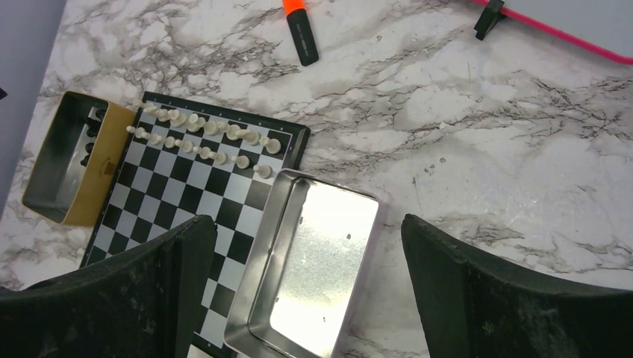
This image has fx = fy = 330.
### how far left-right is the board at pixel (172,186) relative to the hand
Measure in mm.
Left by 187 mm

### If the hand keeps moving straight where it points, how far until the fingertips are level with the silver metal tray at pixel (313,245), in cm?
9.5 cm

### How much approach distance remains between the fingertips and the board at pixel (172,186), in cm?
18.8 cm

